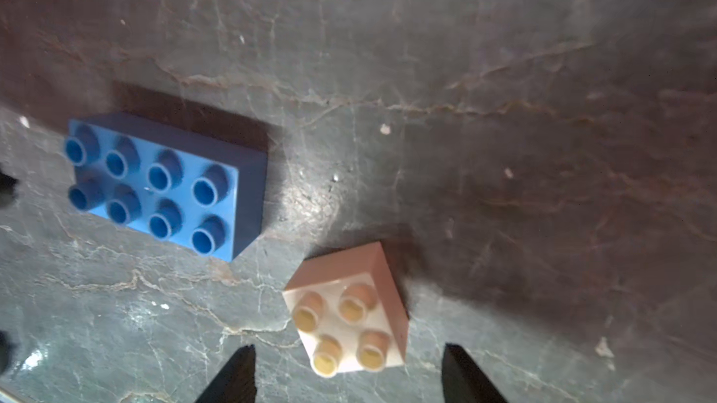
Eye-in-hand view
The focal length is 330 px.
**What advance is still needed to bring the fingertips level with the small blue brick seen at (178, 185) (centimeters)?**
About 3cm, forward only.

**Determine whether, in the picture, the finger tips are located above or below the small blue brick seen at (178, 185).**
The finger tips appear below the small blue brick seen at (178, 185) in the picture.

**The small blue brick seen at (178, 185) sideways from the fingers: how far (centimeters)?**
Around 5cm left.

